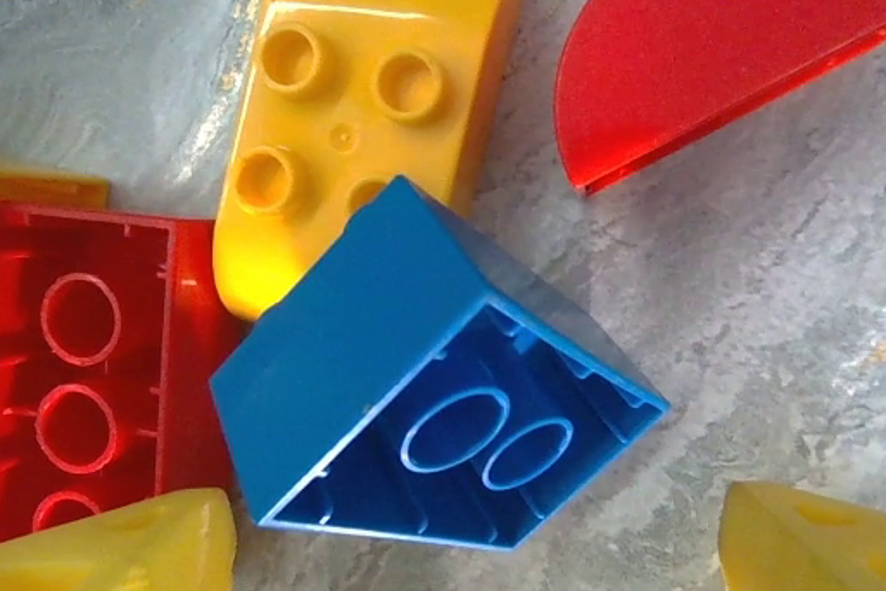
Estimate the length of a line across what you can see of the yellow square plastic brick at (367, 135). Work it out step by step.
True size ≈ 3.4 cm
Endpoints: (242, 107), (478, 161)
Apparent size = √((478 - 242)² + (161 - 107)²) = 242 px
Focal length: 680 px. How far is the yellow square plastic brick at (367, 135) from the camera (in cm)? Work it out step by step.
Distance = focal length × true size / apparent size = 680 × 3.4 / 242 = 9.6 cm
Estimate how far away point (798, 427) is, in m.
0.10
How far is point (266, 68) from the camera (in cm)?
9.0
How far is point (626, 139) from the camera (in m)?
0.08
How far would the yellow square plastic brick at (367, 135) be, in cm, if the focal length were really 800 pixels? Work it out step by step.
Distance = focal length × true size / apparent size = 800 × 3.4 / 242 = 11.2 cm
